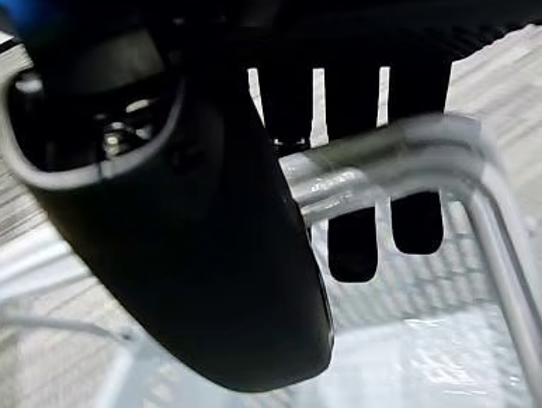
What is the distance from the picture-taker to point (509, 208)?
4.00 inches

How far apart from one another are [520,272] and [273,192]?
9.1cm

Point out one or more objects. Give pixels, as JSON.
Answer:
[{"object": "basket handle", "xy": [391, 151]}]

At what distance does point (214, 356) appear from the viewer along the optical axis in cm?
7.3

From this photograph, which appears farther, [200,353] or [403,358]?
[403,358]

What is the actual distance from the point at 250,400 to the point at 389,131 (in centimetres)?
29.1

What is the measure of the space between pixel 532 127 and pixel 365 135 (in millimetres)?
945

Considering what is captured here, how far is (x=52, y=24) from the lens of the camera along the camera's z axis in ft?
0.187

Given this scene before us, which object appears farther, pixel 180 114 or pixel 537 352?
pixel 537 352

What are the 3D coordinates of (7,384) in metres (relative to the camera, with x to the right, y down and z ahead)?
(-0.564, 0.390, 0.987)

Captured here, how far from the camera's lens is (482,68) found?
3.463 ft

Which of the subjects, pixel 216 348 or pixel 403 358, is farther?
pixel 403 358

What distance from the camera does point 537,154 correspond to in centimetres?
80.0

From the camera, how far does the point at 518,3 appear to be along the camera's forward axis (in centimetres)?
5.5

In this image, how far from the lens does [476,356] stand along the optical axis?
12.22 inches

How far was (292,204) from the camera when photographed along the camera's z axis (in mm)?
71

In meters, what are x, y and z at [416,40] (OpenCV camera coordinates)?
(0.023, -0.025, 0.063)

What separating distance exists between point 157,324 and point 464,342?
0.319m
